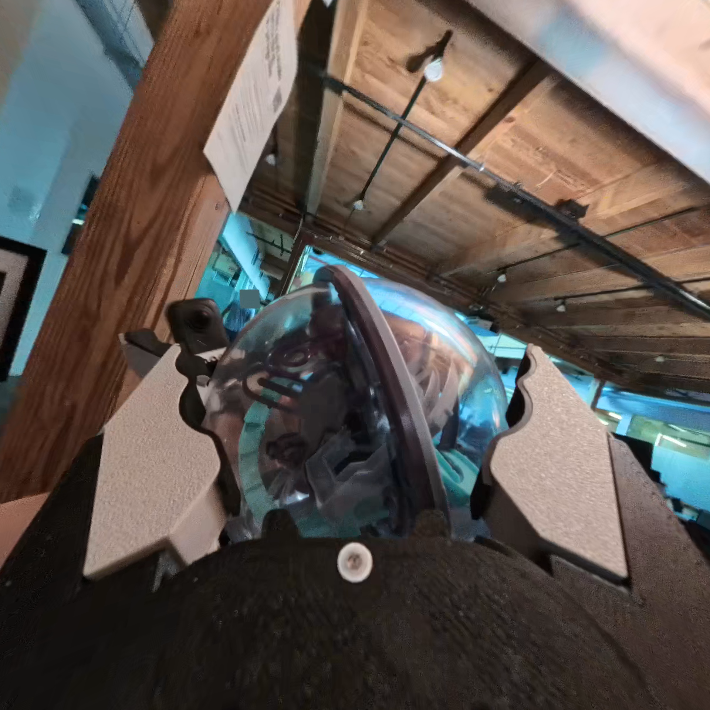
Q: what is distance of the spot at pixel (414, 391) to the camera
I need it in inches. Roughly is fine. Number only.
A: 4
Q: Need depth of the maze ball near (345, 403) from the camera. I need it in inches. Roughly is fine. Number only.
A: 4
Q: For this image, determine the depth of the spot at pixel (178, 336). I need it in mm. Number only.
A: 276
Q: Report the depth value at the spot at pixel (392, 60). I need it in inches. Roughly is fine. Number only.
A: 90
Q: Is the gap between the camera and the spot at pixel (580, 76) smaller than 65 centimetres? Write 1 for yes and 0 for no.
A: 0
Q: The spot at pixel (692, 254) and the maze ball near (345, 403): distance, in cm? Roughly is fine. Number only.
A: 454
